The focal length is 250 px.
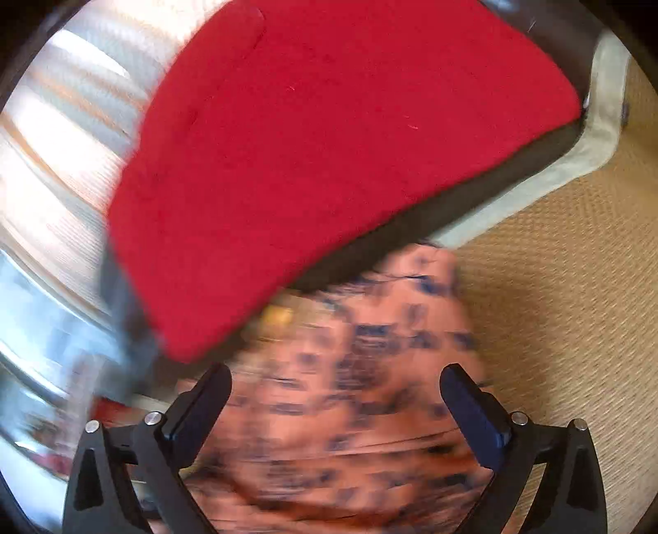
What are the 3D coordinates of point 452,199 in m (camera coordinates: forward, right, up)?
(0.231, 0.127, 0.089)

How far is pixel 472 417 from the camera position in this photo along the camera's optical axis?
2.84 inches

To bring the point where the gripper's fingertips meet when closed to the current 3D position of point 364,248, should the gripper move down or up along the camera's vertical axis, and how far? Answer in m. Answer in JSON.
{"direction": "up", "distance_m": 0.078}

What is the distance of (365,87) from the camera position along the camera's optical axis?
0.210 m

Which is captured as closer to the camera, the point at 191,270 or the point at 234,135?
the point at 234,135

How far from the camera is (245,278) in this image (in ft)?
1.197

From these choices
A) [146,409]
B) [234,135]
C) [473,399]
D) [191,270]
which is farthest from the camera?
[146,409]

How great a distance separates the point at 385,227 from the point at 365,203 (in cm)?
3.4

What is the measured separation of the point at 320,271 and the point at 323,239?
4.2cm

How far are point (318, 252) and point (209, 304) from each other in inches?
9.46

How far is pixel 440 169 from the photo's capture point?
0.222 meters

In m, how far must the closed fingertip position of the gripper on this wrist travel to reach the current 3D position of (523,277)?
0.159

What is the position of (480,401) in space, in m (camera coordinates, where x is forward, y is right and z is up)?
(0.072, 0.054, -0.042)

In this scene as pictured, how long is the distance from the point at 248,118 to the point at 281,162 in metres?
0.087

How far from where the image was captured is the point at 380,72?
0.646ft

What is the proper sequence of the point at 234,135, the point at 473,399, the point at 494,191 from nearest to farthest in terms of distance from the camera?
the point at 473,399 < the point at 494,191 < the point at 234,135

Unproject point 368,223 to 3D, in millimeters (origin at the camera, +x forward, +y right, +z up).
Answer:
(272, 41, 69)

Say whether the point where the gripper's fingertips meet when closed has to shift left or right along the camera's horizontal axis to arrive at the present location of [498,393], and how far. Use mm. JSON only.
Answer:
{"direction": "right", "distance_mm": 117}

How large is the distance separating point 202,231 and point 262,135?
18.1cm

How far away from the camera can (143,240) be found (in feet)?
1.393

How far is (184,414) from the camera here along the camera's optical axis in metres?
0.068

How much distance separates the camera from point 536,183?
0.180 meters

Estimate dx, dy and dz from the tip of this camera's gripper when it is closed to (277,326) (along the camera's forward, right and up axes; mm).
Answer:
(249, -83, -27)

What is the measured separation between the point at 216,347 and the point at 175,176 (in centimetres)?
33.5

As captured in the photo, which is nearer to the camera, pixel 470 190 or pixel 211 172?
pixel 470 190

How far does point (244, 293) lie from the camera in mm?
377

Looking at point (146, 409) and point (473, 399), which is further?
point (146, 409)
